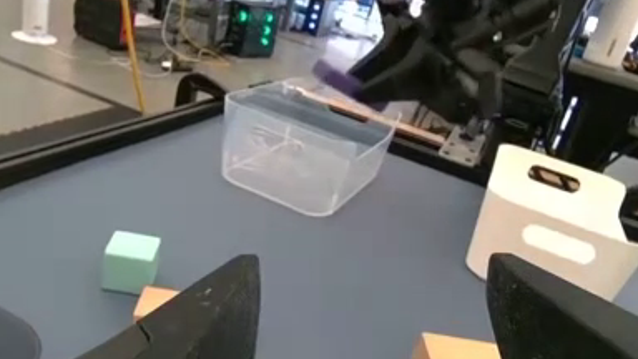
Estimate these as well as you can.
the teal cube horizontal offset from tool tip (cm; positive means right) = -13.5
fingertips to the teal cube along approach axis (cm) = 20.8
